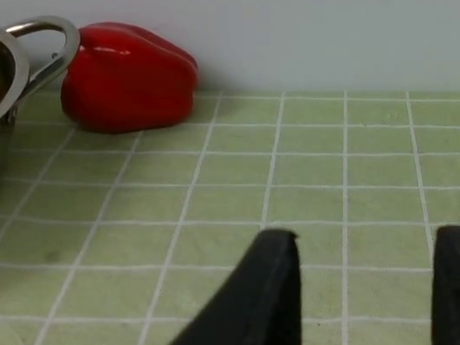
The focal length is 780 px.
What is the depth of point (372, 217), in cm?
46.4
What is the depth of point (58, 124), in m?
0.56
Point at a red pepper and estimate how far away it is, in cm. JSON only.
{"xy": [131, 81], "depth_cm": 53.3}
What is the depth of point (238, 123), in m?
0.57
